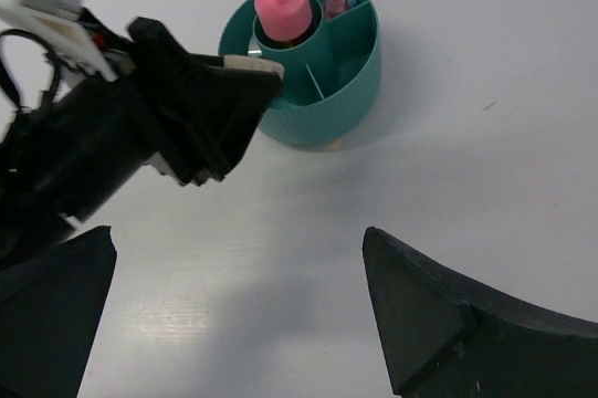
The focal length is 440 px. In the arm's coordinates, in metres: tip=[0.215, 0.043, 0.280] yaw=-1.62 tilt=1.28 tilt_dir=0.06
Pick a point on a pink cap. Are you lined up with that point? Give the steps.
Pink cap: pixel (282, 6)
Going straight down, the gripper lands at: (349, 312)
Offset right in the image ≈ -0.011 m
Offset up in the image ≈ 0.210 m
Image right, in the arm's axes = (cos(yaw), sin(yaw)) = (cos(-1.62), sin(-1.62)) = (-0.049, -0.999)
Image up, in the arm's axes = (-sin(yaw), cos(yaw)) = (0.999, -0.049)
Move = offset right * image right + offset up * image up = -0.011 * (-0.049, -0.999) + 0.210 * (0.999, -0.049) = (0.210, 0.001) m
Target = tip + move = (0.215, 0.043) + (0.210, 0.001) = (0.425, 0.044) m
Length of the move = sqrt(0.210^2 + 0.001^2) = 0.210 m
Lined up (within 0.02 m)? 0.210 >= 0.02, so no
